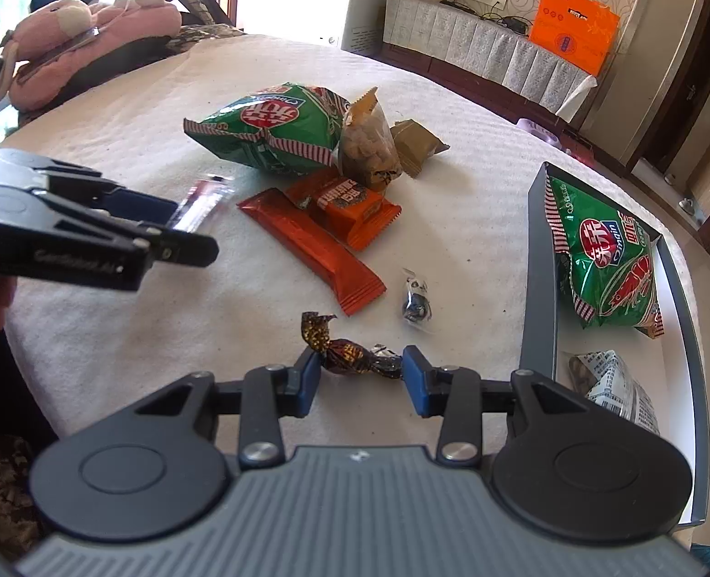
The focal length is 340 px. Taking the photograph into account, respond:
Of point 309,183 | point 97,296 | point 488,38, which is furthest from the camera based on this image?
point 488,38

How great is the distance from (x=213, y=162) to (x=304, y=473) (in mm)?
272

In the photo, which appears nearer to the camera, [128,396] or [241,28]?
[128,396]

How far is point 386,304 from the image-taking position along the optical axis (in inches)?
7.95

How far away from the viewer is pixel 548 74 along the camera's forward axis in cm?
124.0

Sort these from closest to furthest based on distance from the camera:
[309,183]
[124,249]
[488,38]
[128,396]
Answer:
[124,249] < [128,396] < [309,183] < [488,38]

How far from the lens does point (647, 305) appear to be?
180mm

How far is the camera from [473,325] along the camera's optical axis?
202 millimetres

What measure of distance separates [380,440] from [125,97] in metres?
0.501

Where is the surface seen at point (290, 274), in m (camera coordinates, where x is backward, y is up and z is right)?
(-0.205, 0.009, -0.039)

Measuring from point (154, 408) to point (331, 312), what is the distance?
0.129 m

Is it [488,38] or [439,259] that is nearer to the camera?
[439,259]

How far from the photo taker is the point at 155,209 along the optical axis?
0.599 ft

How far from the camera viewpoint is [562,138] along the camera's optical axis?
151.8 cm

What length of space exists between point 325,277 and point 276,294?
3.1 centimetres

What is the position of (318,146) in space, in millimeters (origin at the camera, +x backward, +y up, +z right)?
(-193, 86, -22)

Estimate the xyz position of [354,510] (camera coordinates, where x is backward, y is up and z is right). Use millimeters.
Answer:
(-46, -36, 0)

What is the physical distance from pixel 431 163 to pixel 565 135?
1.860 metres

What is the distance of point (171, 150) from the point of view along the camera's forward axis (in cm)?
26.4

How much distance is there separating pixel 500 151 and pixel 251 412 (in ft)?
1.295

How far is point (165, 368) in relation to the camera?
0.156 m

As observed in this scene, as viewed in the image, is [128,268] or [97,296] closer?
[128,268]

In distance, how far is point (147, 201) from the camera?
177 mm
